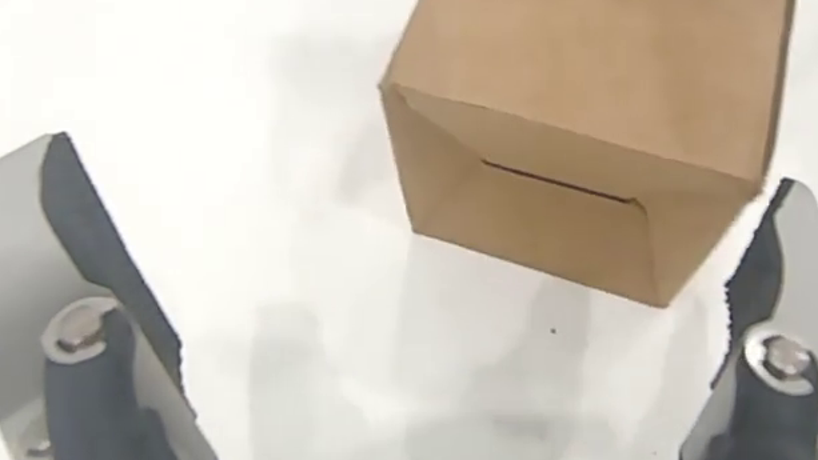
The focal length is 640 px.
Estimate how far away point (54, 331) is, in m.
0.074
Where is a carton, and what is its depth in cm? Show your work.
Pixel: (594, 76)
Edges: (397, 44), (782, 98)
Size in the image = √((782 - 397)² + (98 - 44)²) = 389 px
Real size ≈ 8.1 cm
Distance = focal length × real size / size in the image = 640 × 8.1 / 389 = 13.3 cm
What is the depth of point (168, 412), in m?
0.078
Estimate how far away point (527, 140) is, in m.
0.137
